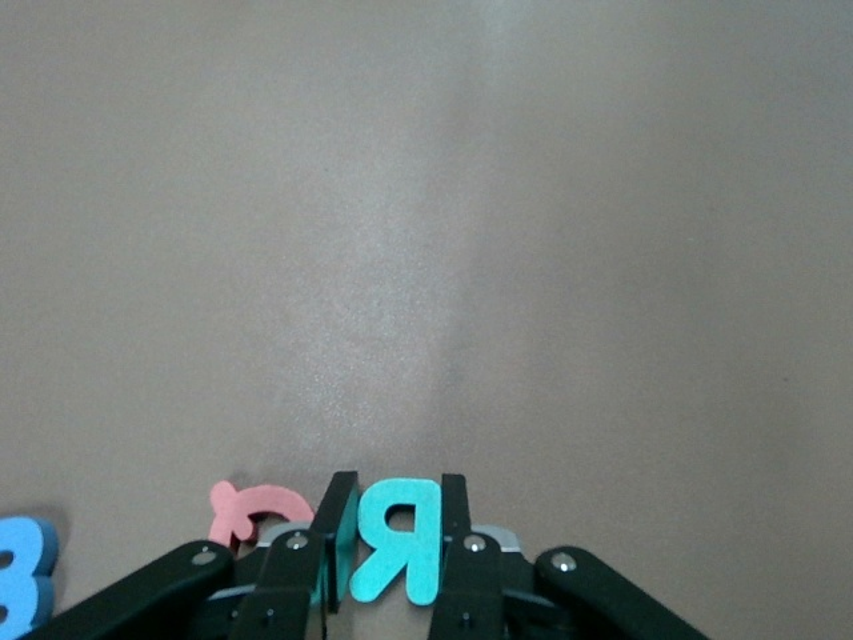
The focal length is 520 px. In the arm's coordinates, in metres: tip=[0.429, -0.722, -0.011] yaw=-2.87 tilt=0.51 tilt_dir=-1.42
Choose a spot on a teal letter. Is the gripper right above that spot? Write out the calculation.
Teal letter: at (413, 550)
Spot straight below the gripper: (398, 521)
Offset right in the picture ≈ 0.005 m
Offset up in the picture ≈ -0.009 m
Picture right, in the arm's axes = (cos(yaw), sin(yaw)) = (cos(-2.87), sin(-2.87)) = (-0.963, -0.268)
Picture up, in the arm's axes = (-sin(yaw), cos(yaw)) = (0.268, -0.963)
Move = offset right × picture right + offset up × picture up = 0.005 × (-0.963, -0.268) + (-0.009) × (0.268, -0.963) = (-0.007, 0.007) m
Target = tip + move = (0.429, -0.722) + (-0.007, 0.007) = (0.422, -0.715) m
Distance to move = √((-0.007)² + 0.007²) = 0.010 m
Lined up (within 0.02 m)? 0.010 < 0.02, so yes
